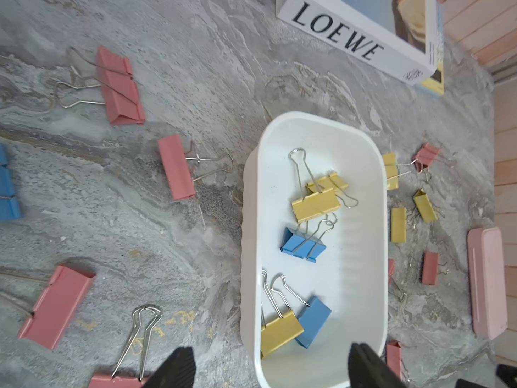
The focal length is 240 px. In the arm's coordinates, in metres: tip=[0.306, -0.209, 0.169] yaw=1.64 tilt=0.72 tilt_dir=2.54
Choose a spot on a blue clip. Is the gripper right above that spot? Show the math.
Blue clip: pixel (315, 321)
Going straight down, the gripper lands at: (195, 285)
Error right in the image ≈ 0.133 m
Error up in the image ≈ -0.049 m
Image right, in the arm's axes = (cos(yaw), sin(yaw)) = (cos(1.64), sin(1.64)) = (-0.069, 0.998)
Image up, in the arm's axes = (-sin(yaw), cos(yaw)) = (-0.998, -0.069)
Move = error right × image right + error up × image up = 0.133 × (-0.069, 0.998) + (-0.049) × (-0.998, -0.069) = (0.040, 0.136) m
Goal = tip + move = (0.306, -0.209) + (0.040, 0.136) = (0.346, -0.073) m
Length of the move = √(0.040² + 0.136²) = 0.142 m
Lined up (within 0.02 m)? 0.142 ≥ 0.02, so no
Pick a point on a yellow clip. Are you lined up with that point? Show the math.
Yellow clip: pixel (280, 331)
Going straight down, the gripper lands at: (195, 285)
Error right in the image ≈ 0.086 m
Error up in the image ≈ -0.052 m
Image right, in the arm's axes = (cos(yaw), sin(yaw)) = (cos(1.64), sin(1.64)) = (-0.069, 0.998)
Image up, in the arm's axes = (-sin(yaw), cos(yaw)) = (-0.998, -0.069)
Move = error right × image right + error up × image up = 0.086 × (-0.069, 0.998) + (-0.052) × (-0.998, -0.069) = (0.046, 0.089) m
Goal = tip + move = (0.306, -0.209) + (0.046, 0.089) = (0.352, -0.120) m
Length of the move = √(0.046² + 0.089²) = 0.100 m
Lined up (within 0.02 m)? 0.100 ≥ 0.02, so no
